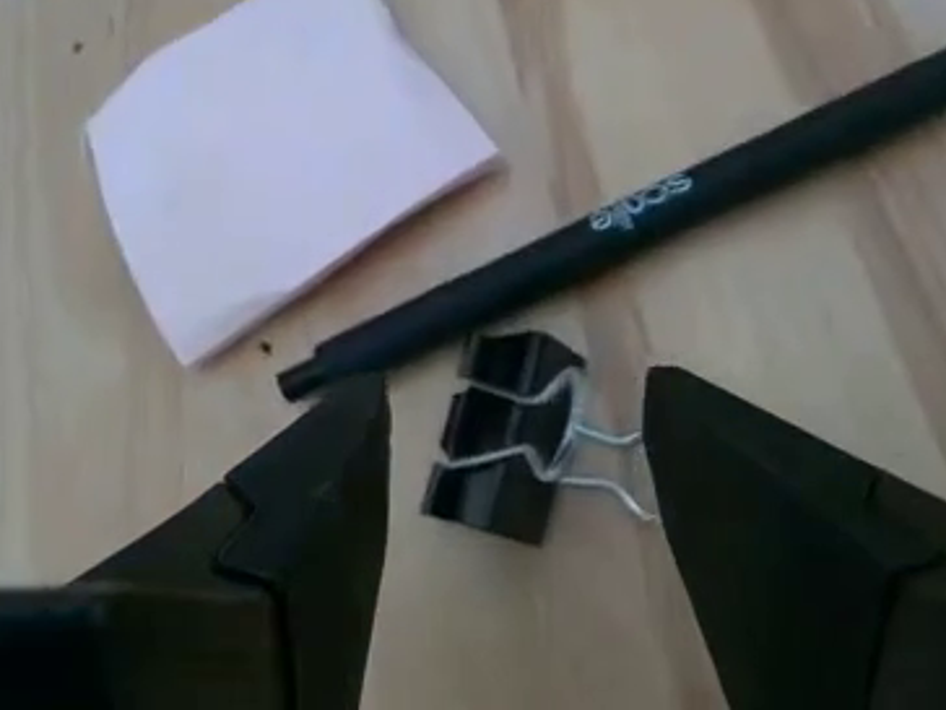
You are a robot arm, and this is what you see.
In the plane perpendicular to the gripper's axis, the tool must move to align with the thin black pen by 31 mm to the right and 14 mm up.
The gripper's remaining advance to be level with the thin black pen is 43 mm.
Before approaching the small black binder clip, the arm must first move 0 mm to the left and 22 mm down.
The remaining forward travel before the fingers are even with the small black binder clip is 18 mm.
